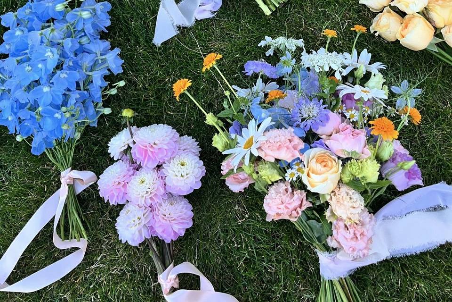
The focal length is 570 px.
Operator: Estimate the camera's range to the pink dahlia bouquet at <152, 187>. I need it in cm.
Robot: 83.6 centimeters
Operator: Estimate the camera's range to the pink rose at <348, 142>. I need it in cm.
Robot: 72.0 centimeters
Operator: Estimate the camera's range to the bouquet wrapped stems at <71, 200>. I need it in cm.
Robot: 91.9 centimeters
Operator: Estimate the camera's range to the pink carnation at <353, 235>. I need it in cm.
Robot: 74.7 centimeters
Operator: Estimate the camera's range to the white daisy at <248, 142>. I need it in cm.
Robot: 73.6 centimeters
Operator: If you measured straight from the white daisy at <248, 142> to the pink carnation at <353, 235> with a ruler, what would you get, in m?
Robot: 0.184 meters
